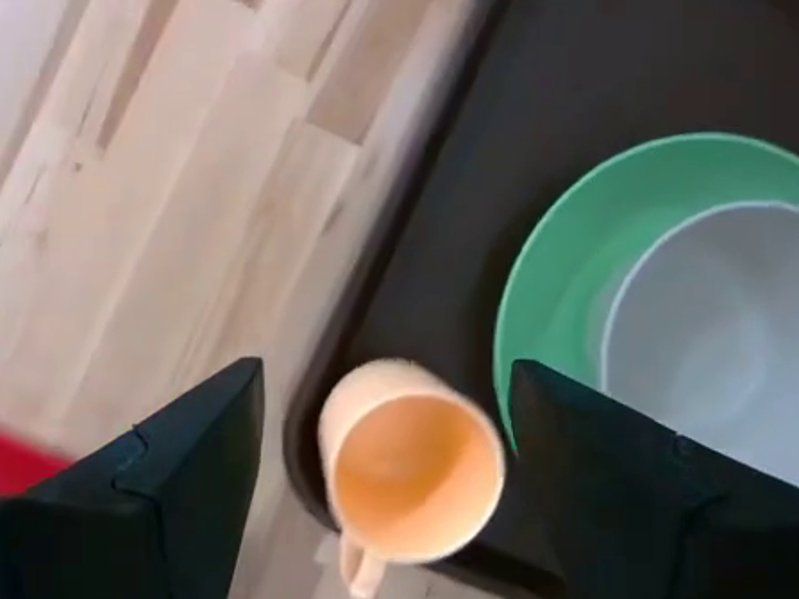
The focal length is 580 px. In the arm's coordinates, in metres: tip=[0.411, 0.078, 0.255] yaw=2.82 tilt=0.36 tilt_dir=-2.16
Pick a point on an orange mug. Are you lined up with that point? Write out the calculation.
Orange mug: pixel (408, 438)
Going straight down, the gripper lands at: (320, 321)
Gap right in the image ≈ 0.056 m
Gap up in the image ≈ -0.075 m
Image right, in the arm's axes = (cos(yaw), sin(yaw)) = (cos(2.82), sin(2.82)) = (-0.949, 0.316)
Image up, in the arm's axes = (-sin(yaw), cos(yaw)) = (-0.316, -0.949)
Move = gap right * image right + gap up * image up = 0.056 * (-0.949, 0.316) + (-0.075) * (-0.316, -0.949) = (-0.029, 0.089) m
New position = tip + move = (0.411, 0.078) + (-0.029, 0.089) = (0.382, 0.167) m
Length of the move = sqrt((-0.029)^2 + 0.089^2) = 0.094 m
Lined up (within 0.02 m)? 0.094 >= 0.02, so no
